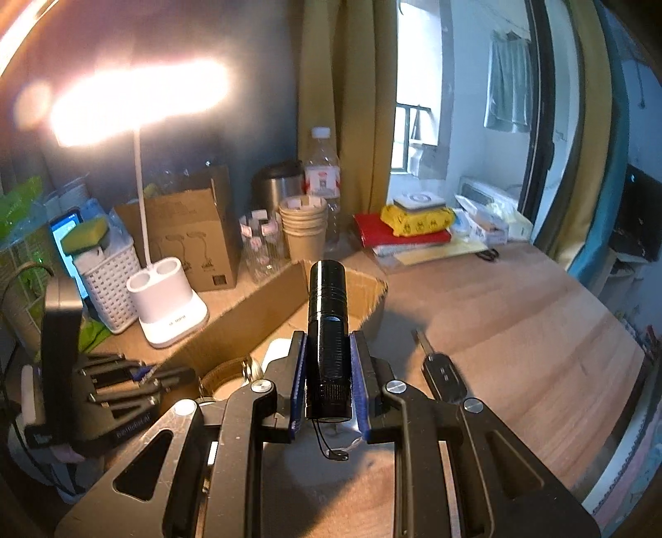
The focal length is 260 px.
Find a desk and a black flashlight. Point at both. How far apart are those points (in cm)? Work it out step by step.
Desk: pixel (517, 331), depth ≈ 28.6 cm
Black flashlight: pixel (327, 344), depth ≈ 11.3 cm
Gap in the image plane ≈ 28.0 cm
Depth gap = 28.6 − 11.3 = 17.3 cm
Total distance = √(gap in the image plane² + depth gap²) = √(28.0² + 17.3²) = 32.9 cm
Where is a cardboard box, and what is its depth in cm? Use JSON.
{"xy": [257, 306], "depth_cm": 28.4}
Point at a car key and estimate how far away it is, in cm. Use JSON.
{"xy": [439, 368], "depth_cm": 24.1}
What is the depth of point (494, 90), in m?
1.146
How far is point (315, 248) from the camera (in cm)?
39.1
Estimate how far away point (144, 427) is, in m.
0.118
